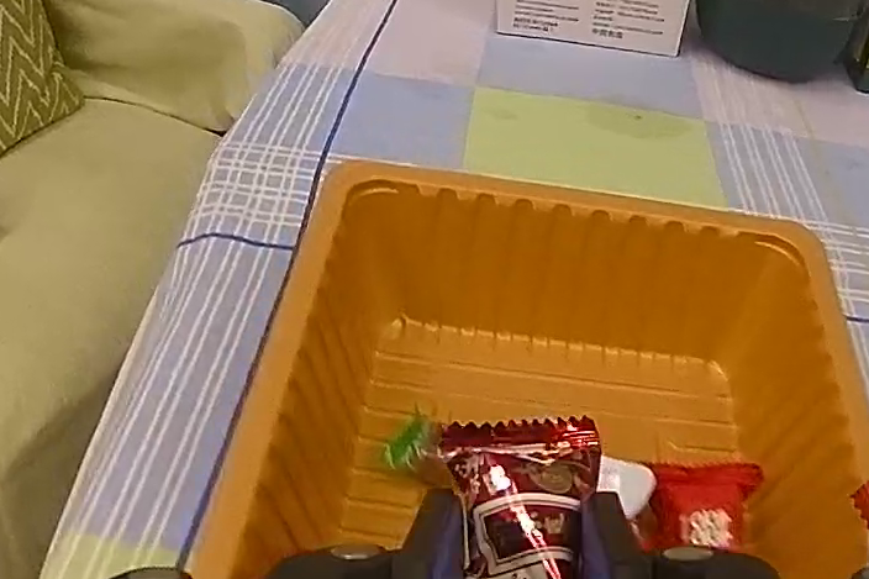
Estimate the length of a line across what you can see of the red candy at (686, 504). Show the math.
Real size ≈ 3.5 cm
Opposite edges: (650, 504), (746, 506)
Apparent size = √((746 - 650)² + (506 - 504)²) = 96 px
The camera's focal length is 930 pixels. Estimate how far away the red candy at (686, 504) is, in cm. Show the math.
Distance = focal length · real size / apparent size = 930 · 3.5 / 96 = 33.9 cm
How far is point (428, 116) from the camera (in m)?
0.54
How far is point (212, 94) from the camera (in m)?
1.09
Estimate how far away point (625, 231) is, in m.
0.39
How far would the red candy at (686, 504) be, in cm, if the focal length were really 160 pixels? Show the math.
Distance = focal length · real size / apparent size = 160 · 3.5 / 96 = 5.8 cm
